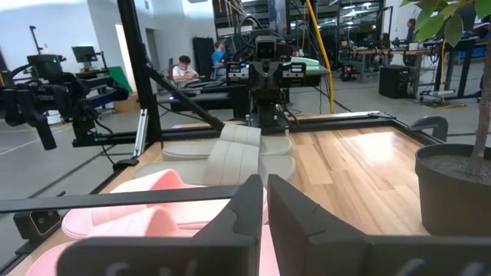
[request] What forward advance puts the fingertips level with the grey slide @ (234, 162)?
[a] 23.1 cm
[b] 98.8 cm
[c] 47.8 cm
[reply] a
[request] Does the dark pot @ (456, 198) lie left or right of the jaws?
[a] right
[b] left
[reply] a
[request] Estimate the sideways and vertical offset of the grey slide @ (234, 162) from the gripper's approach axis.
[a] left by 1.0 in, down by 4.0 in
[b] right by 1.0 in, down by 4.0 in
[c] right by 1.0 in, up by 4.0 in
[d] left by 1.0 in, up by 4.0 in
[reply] a
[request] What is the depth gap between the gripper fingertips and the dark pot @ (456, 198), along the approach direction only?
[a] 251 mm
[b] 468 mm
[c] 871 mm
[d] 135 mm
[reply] d
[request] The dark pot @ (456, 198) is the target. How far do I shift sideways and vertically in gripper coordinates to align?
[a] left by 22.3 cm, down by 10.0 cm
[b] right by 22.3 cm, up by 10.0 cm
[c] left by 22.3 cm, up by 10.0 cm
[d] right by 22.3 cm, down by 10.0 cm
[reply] d
